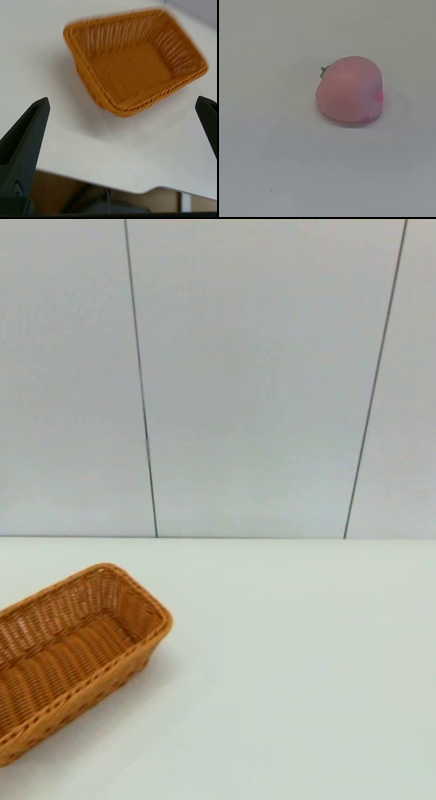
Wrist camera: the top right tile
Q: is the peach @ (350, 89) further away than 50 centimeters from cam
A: nope
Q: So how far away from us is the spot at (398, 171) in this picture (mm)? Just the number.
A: 324
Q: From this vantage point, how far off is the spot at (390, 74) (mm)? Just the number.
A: 415
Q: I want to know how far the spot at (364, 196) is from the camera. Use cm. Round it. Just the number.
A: 31
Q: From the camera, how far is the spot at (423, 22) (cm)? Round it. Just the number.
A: 49
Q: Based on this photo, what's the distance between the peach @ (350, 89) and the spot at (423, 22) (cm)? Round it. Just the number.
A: 19
